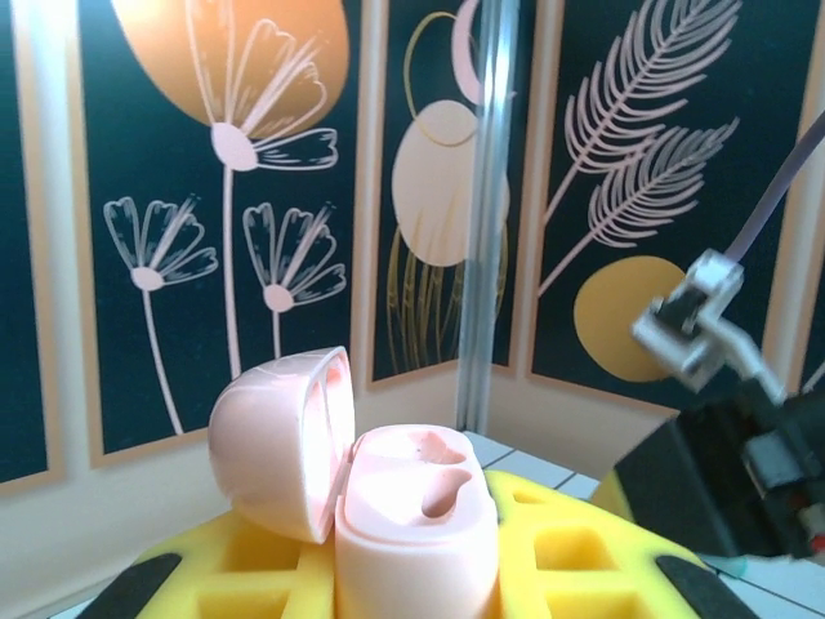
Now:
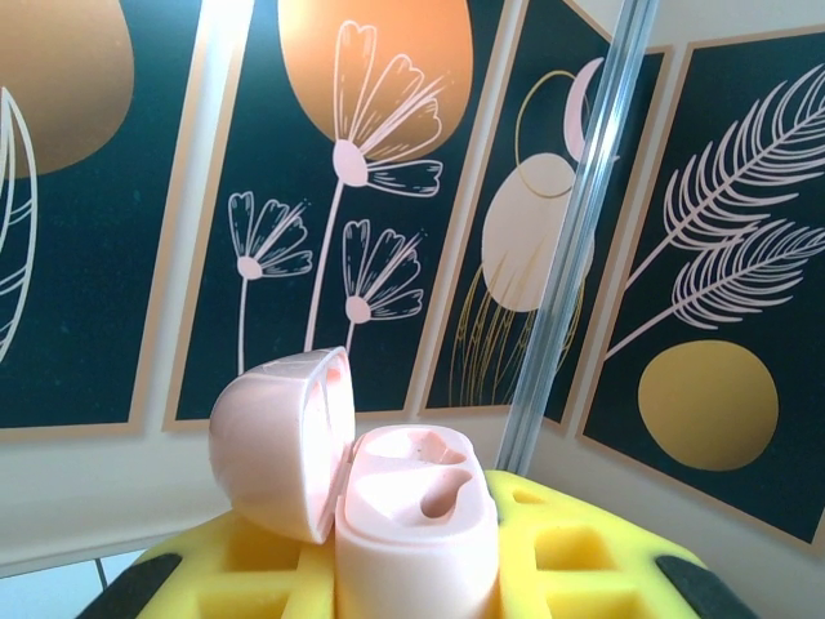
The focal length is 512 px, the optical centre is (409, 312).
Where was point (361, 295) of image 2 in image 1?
[279, 283]
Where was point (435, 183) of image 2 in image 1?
[331, 152]
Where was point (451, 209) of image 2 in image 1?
[355, 176]
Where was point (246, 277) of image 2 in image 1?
[147, 289]
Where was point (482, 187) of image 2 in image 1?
[383, 147]
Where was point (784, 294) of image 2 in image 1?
[690, 200]
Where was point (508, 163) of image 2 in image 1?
[404, 117]
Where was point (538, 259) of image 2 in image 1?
[455, 210]
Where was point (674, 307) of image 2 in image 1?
[593, 232]
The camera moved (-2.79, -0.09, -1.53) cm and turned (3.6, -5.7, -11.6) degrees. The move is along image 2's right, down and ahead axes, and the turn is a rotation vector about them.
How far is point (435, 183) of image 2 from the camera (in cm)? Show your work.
In image 1: (331, 152)
Lens distortion: small
With the camera's turn undone = (331, 152) rotated by (-3.6, 5.7, 11.6) degrees = (413, 181)
Disparity in x = 413 - 435 = -22 px
Pixels from centre = 413 - 409 = 4 px
Depth = (focal length * move right - pixels from centre * move ahead) / disparity = (512 * (-2.79) - 4 * (-1.53)) / (-22) = (-1428.48 - (-6.12)) / (-22) = -1422.36 / (-22) = 64.7 cm
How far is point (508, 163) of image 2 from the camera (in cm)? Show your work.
In image 1: (404, 117)
Lens distortion: small
With the camera's turn undone = (404, 117) rotated by (-3.6, 5.7, 11.6) degrees = (490, 160)
Disparity in x = 490 - 508 = -18 px
Pixels from centre = 490 - 409 = 81 px
Depth = (focal length * move right - pixels from centre * move ahead) / disparity = (512 * (-2.79) - 81 * (-1.53)) / (-18) = (-1428.48 - (-123.93)) / (-18) = -1304.55 / (-18) = 72.5 cm
